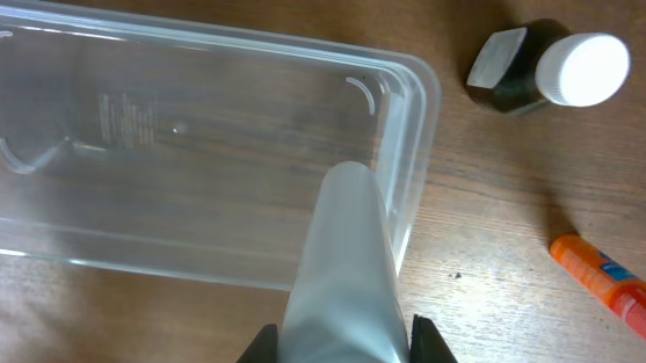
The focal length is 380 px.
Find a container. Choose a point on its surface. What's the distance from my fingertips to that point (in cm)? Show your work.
Where the fingertips would meet: pixel (324, 345), depth ≈ 9.5 cm
Container: pixel (157, 131), depth ≈ 28.5 cm
Ahead = object depth − fingertip depth = 28.5 − 9.5 = 19.0 cm
Right of the fingertips ≈ -12.7 cm
Down from the fingertips ≈ -9.2 cm
Total distance = √(ahead² + right² + down²) = √(19.0² + (-12.7)² + (-9.2)²) = 24.6 cm
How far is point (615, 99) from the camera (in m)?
0.270
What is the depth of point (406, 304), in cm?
33.7
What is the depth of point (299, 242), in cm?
31.7
